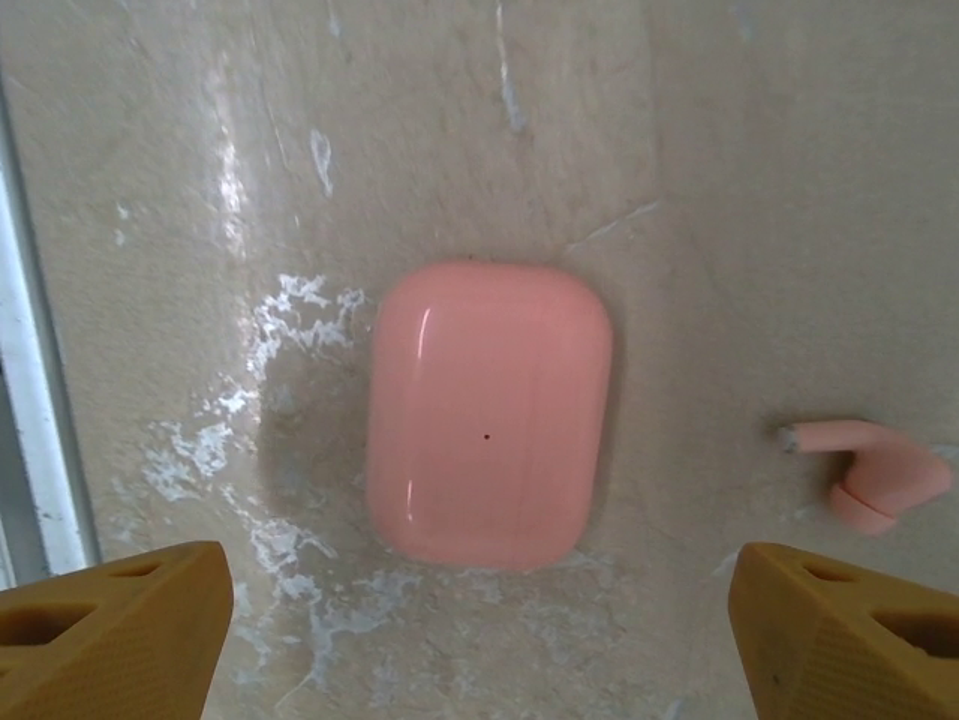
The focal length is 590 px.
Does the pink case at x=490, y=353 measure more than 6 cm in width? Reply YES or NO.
NO

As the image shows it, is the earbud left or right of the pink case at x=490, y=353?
right

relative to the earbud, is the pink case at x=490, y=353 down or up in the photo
up

